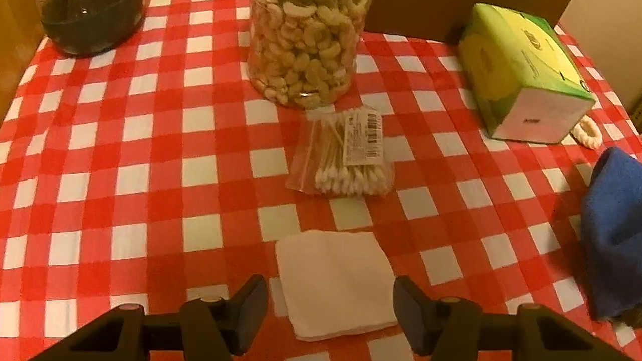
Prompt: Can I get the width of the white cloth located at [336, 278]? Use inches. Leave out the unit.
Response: 3.0

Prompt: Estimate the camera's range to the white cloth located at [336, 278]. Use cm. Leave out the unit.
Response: 24.5

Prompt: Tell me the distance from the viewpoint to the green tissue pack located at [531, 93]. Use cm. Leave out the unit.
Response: 28.4

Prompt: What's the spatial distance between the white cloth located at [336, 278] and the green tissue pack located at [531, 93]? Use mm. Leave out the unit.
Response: 226

